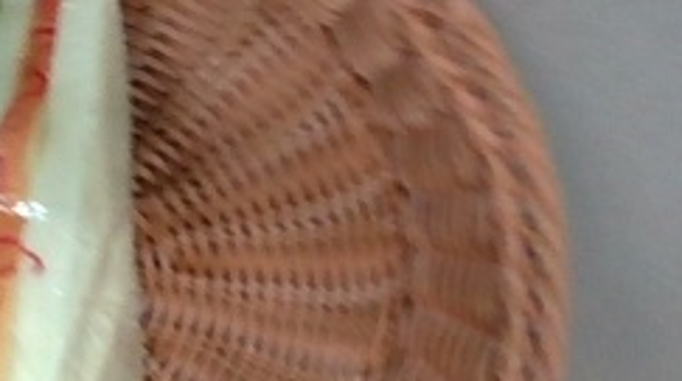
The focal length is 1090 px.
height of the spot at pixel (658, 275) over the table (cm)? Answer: 0.0cm.
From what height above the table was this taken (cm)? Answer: 32.3cm.
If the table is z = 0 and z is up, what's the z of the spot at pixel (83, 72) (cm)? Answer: 5.5cm.
